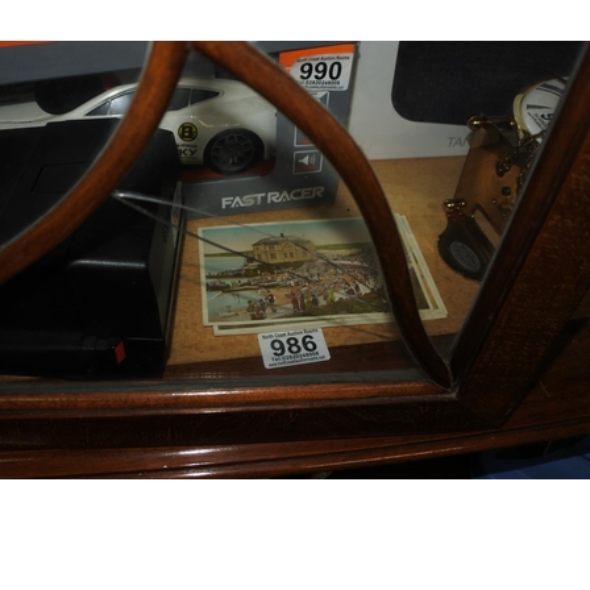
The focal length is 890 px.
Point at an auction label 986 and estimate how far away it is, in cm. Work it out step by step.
Pixel: (293, 348)
Edge pixels: (261, 350), (325, 345)
Apparent size = √((325 − 261)² + (350 − 345)²) = 64 px
True size ≈ 3.7 cm
Depth = focal length × true size ÷ apparent size = 890 × 3.7 ÷ 64 = 51.5 cm
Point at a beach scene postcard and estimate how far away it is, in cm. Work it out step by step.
Pixel: (302, 277)
Edge pixels: (202, 274), (431, 277)
Apparent size = √((431 − 202)² + (277 − 274)²) = 229 px
True size ≈ 13.6 cm
Depth = focal length × true size ÷ apparent size = 890 × 13.6 ÷ 229 = 52.9 cm
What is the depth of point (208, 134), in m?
0.51
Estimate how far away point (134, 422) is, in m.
0.47
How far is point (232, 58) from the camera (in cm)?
36.1
